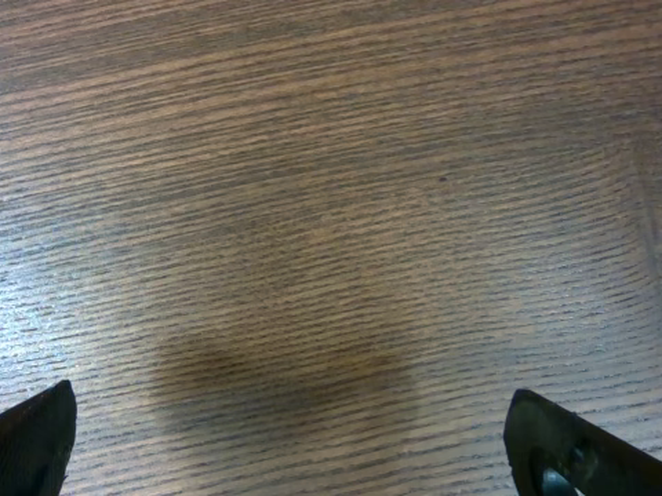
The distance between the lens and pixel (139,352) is 12 centimetres.
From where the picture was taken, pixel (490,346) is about 13 centimetres away.
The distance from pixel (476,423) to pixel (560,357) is 3 centimetres.
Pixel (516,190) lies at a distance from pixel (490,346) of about 4 centimetres.
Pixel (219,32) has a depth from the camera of 12 centimetres.
